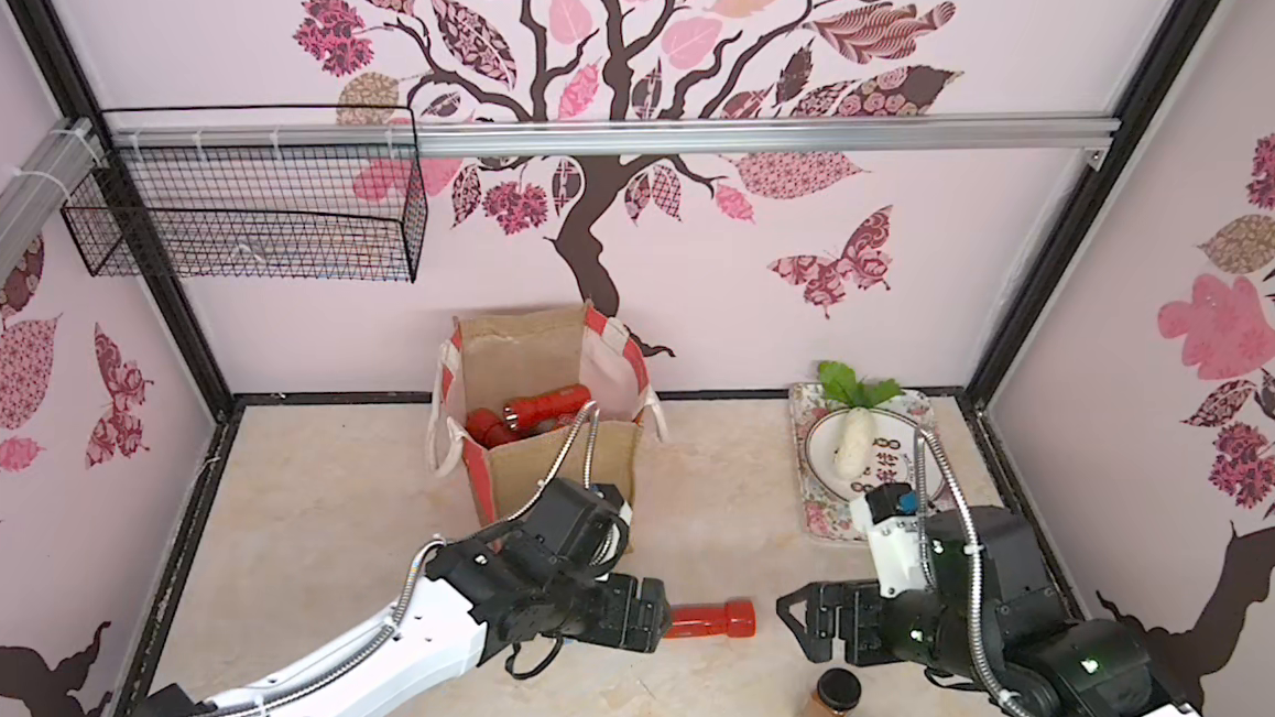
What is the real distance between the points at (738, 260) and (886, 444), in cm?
34.5
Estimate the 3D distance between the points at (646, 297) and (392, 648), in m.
0.790
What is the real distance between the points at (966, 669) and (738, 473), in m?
0.595
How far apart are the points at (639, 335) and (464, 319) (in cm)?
33.0
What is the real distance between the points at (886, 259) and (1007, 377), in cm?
28.7
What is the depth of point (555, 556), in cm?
61.6
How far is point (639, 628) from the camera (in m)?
0.720
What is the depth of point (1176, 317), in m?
0.885
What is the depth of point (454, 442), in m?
0.880
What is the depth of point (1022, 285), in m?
1.130
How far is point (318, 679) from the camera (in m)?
0.474
